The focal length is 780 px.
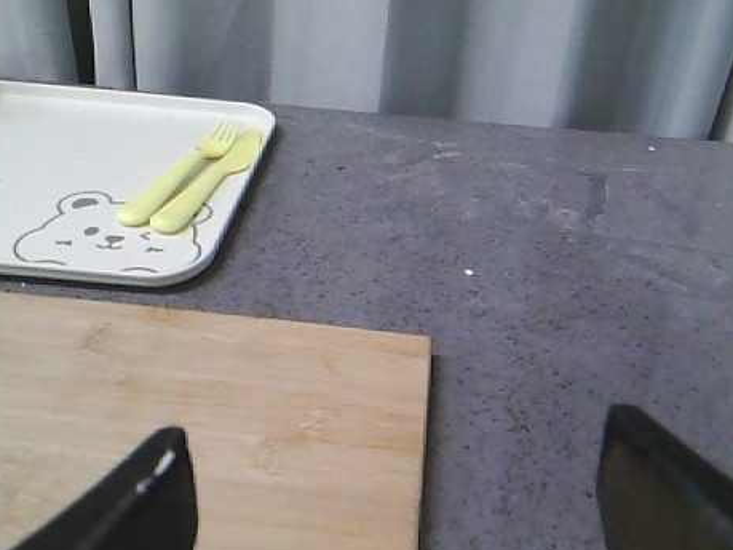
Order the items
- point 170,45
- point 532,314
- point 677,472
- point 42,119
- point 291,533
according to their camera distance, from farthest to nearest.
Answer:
point 170,45
point 42,119
point 532,314
point 291,533
point 677,472

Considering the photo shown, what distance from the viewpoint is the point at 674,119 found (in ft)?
2.32

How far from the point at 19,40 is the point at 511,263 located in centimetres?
49.7

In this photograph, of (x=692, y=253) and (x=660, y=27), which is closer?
(x=692, y=253)

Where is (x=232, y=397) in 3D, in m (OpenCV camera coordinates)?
(-0.064, 0.058, 0.379)

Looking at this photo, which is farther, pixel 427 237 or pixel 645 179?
pixel 645 179

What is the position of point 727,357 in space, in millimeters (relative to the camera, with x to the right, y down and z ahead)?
(206, 47, 447)

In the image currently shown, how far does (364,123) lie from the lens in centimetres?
70.1

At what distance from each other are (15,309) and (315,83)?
401 mm

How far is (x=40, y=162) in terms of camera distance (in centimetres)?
59.6

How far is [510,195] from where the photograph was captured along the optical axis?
0.60m

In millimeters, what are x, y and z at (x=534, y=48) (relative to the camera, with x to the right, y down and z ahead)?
(148, -199, 688)

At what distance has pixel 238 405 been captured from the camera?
14.77 inches

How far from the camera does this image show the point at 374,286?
0.49 meters

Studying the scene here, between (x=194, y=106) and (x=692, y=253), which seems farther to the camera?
(x=194, y=106)

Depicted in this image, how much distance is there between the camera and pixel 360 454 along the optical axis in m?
0.35

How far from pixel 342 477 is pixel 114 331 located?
0.15 m

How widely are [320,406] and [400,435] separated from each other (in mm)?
41

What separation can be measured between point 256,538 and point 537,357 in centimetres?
19.5

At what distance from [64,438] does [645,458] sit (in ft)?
1.02

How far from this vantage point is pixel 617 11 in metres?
0.67

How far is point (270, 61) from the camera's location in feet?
2.49

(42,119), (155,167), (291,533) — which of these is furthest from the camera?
(42,119)
